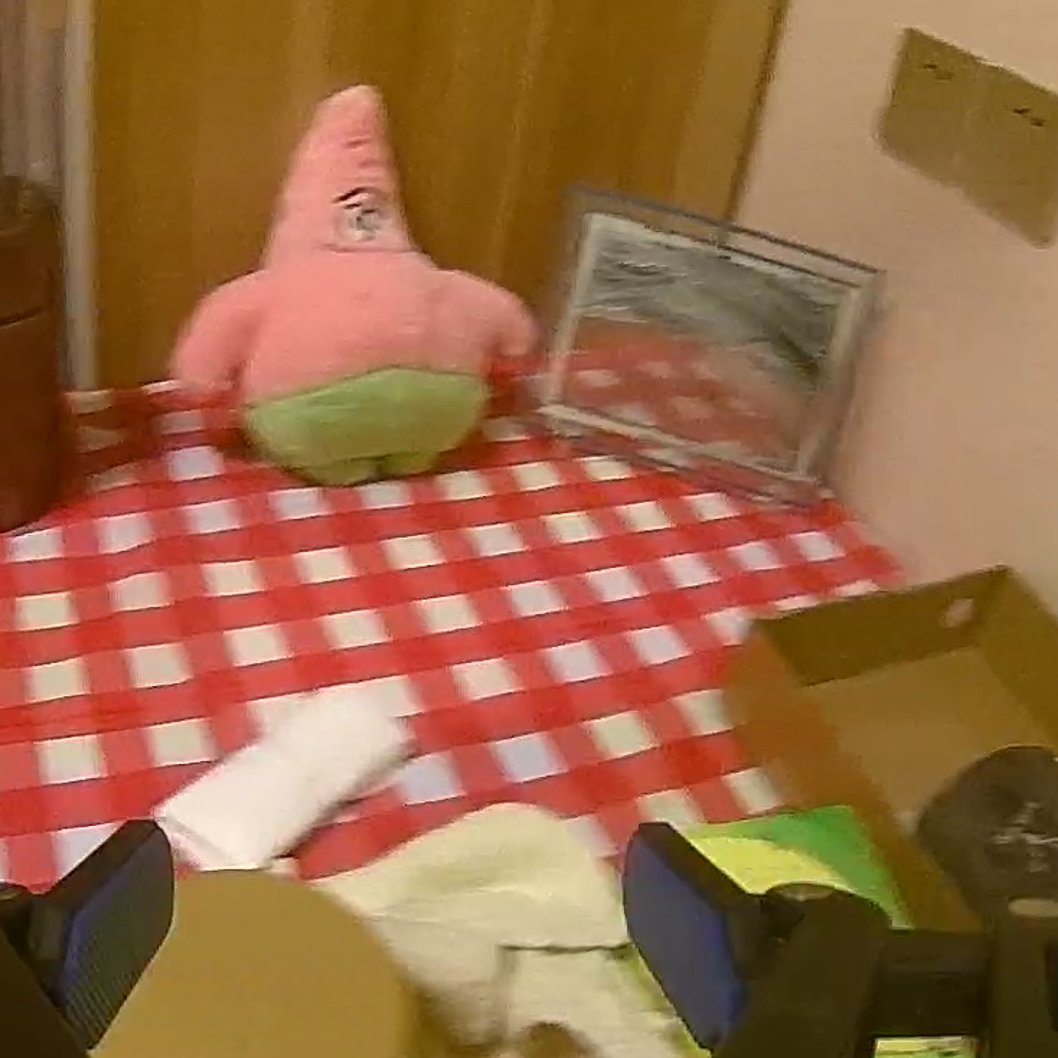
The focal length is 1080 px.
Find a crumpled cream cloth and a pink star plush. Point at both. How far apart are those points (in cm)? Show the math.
Crumpled cream cloth: pixel (519, 946), depth ≈ 37.7 cm
Pink star plush: pixel (353, 304), depth ≈ 62.4 cm
Offset across the image ≈ 30.7 cm
Depth offset = 62.4 - 37.7 = 24.7 cm
Total distance = √(offset across the image² + depth offset²) = √(30.7² + 24.7²) = 39.4 cm
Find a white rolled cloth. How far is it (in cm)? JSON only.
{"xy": [296, 780], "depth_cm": 48.7}
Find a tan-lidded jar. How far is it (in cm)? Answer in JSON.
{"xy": [260, 1011], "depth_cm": 27.6}
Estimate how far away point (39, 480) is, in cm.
62.9
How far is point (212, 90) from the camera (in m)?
0.641
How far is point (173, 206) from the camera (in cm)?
68.5
